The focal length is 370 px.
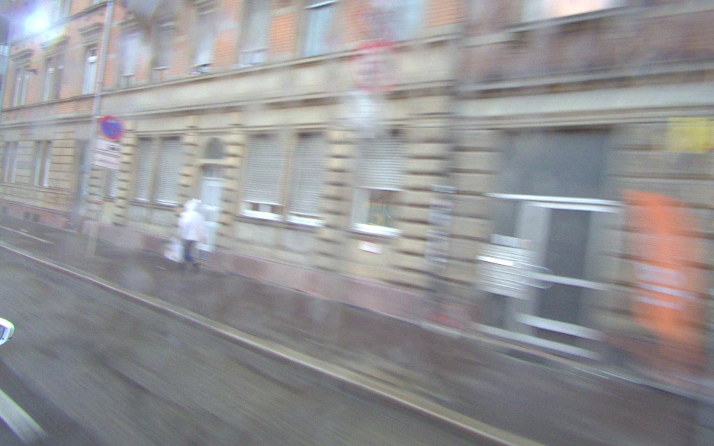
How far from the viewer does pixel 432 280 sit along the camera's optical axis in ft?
20.6

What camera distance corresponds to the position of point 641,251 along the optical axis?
4.91 meters

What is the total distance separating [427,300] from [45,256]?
8.61m

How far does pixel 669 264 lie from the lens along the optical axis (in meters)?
4.37

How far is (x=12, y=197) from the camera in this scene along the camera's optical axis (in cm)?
1719

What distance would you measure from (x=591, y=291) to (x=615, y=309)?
14.9 inches

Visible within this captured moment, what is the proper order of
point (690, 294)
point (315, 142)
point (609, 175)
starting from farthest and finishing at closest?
point (315, 142) → point (609, 175) → point (690, 294)

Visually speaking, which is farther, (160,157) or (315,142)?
(160,157)

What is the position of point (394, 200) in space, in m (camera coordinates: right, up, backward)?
(0.72, 0.63, -7.38)

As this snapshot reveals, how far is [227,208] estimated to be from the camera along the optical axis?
9.18m

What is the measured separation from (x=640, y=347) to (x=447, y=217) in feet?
10.3

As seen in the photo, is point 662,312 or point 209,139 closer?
point 662,312

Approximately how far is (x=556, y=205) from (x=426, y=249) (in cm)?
213

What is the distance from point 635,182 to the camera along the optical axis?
5018mm

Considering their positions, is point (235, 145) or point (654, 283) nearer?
point (654, 283)

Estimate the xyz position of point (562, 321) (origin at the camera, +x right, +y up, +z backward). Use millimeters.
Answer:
(3080, -1293, -5549)

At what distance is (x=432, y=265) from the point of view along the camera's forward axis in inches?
252

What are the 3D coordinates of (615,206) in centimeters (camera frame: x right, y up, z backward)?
(369, 36, -527)

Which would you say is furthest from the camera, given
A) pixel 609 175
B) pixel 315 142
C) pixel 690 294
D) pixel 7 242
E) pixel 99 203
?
pixel 7 242

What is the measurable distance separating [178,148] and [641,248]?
11296 millimetres

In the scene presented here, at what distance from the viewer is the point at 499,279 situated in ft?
19.9

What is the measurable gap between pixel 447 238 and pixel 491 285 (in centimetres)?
103

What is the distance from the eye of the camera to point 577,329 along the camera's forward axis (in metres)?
5.43
